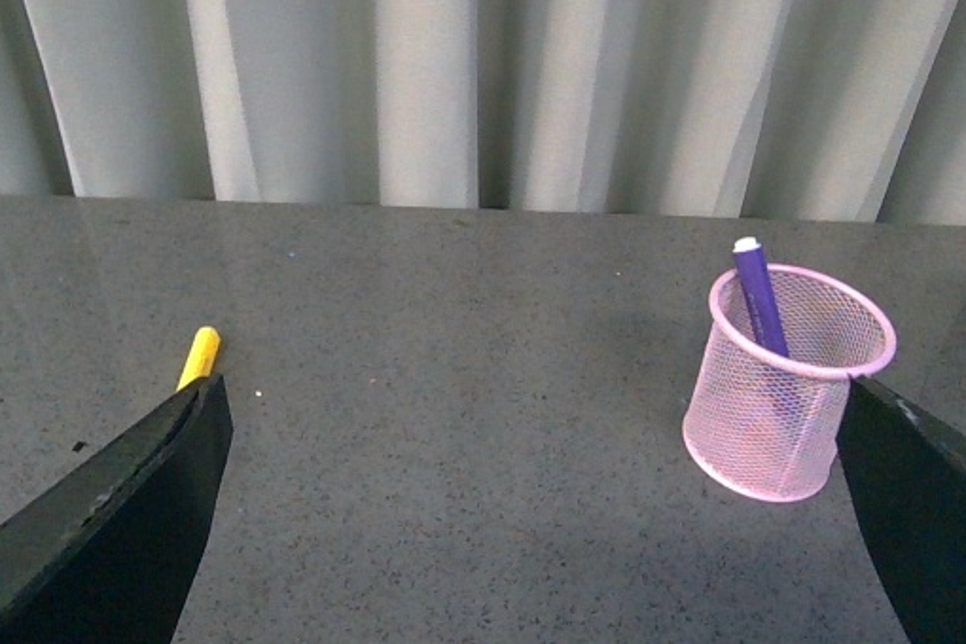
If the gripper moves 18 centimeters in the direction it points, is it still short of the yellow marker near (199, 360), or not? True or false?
true
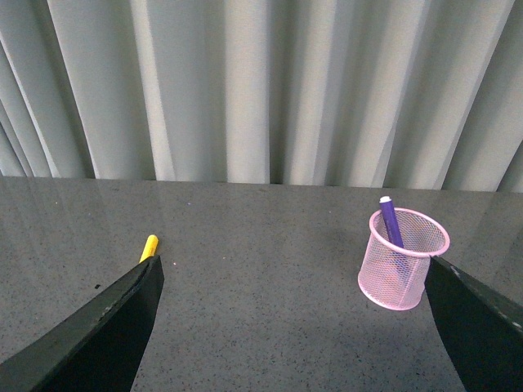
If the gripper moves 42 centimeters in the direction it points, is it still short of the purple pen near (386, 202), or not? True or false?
false
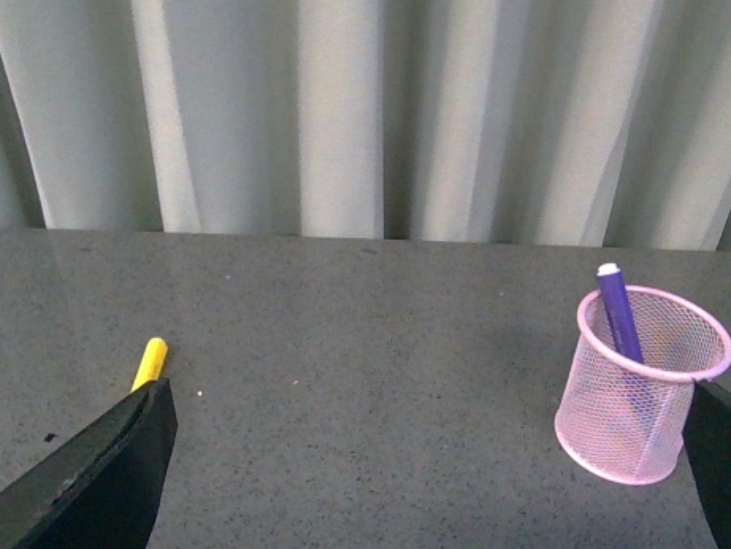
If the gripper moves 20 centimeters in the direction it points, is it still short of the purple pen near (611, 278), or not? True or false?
true
